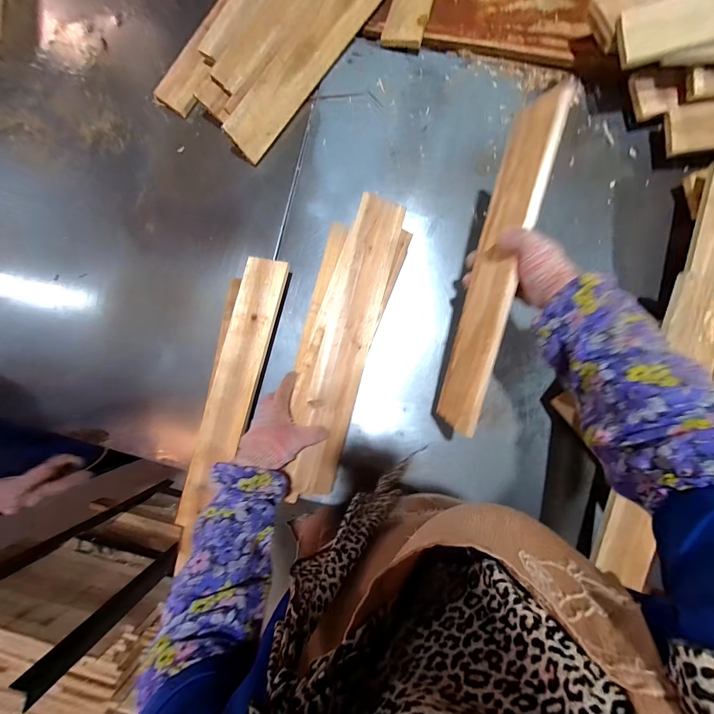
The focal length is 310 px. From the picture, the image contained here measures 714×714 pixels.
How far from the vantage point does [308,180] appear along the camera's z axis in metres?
0.602

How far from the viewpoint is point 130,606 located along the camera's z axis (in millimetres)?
702

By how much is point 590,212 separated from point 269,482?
74.2 cm

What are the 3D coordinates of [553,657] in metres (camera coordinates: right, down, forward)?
(0.098, 0.150, 0.152)

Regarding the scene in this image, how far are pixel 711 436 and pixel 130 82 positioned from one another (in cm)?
103.1

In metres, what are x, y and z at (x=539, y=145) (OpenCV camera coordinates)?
(0.228, -0.264, 0.383)

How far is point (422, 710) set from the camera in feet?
0.476

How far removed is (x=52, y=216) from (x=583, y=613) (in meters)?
1.039

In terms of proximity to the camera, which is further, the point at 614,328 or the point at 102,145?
the point at 102,145

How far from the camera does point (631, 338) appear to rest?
317 mm

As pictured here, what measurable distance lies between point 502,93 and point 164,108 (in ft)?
2.140

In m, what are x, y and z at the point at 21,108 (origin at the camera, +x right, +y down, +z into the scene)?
(-0.745, -0.552, 0.681)

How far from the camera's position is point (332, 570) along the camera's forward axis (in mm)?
230

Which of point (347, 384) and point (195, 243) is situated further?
point (195, 243)

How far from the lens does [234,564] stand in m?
0.355

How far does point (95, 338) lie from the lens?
0.805 meters

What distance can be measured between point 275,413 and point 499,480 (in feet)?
1.353

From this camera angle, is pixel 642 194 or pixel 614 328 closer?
pixel 614 328

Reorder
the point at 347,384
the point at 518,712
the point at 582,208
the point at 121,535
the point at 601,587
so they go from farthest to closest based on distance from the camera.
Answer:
the point at 121,535 → the point at 582,208 → the point at 347,384 → the point at 601,587 → the point at 518,712

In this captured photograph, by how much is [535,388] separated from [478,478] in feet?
0.654

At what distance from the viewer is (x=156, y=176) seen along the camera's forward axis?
0.626 metres

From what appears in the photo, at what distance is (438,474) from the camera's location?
0.568 metres

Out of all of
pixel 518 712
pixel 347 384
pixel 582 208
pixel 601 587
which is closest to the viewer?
pixel 518 712
